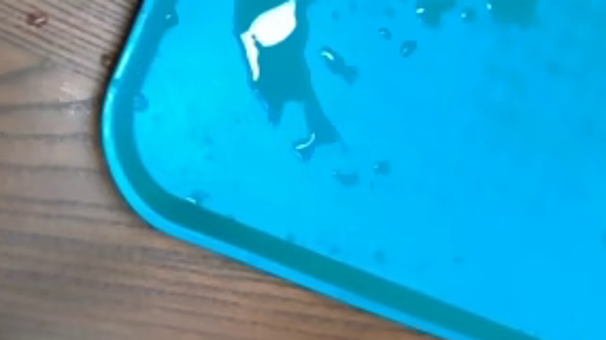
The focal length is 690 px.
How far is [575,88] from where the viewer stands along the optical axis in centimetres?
37.1

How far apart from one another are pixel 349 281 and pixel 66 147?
0.457 feet

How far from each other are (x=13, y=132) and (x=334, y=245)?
14.9 centimetres

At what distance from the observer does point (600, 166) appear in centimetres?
38.4

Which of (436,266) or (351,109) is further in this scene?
(436,266)

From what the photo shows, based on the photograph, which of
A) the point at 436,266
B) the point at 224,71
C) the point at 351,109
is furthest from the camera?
the point at 436,266

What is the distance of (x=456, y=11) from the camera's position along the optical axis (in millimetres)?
338

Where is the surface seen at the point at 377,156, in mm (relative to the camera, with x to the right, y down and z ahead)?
(35, -6, 329)

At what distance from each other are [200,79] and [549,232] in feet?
0.677

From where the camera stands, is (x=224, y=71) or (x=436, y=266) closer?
(x=224, y=71)

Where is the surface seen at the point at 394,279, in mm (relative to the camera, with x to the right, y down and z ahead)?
(45, 54, 339)

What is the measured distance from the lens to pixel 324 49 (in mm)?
313

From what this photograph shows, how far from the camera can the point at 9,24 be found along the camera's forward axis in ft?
0.868

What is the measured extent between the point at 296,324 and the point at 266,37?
13.2 cm

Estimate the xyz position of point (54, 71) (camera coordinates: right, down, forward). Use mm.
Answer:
(-99, -39, 272)

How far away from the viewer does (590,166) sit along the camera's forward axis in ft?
1.250

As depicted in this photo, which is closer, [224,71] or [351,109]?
[224,71]

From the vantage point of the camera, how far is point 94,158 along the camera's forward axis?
0.281m

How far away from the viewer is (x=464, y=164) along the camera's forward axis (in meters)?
0.348

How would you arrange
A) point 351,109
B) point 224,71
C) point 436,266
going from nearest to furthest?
point 224,71 < point 351,109 < point 436,266

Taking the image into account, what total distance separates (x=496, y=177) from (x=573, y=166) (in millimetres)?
51

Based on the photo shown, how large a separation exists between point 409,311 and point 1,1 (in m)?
0.224

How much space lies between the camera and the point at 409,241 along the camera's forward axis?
1.115 feet
